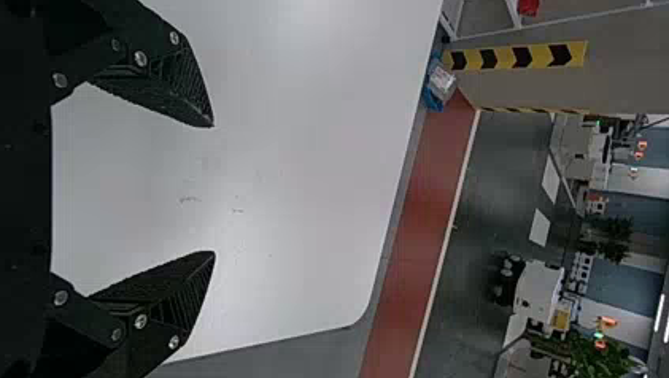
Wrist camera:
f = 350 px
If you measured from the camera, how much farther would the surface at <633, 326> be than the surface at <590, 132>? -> about 16.0 ft
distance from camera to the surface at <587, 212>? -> about 37.1 ft
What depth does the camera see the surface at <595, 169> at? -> about 23.0 ft
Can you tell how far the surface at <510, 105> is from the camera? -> about 8.4 ft
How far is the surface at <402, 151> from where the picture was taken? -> about 1.7 ft
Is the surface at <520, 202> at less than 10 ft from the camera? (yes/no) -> no
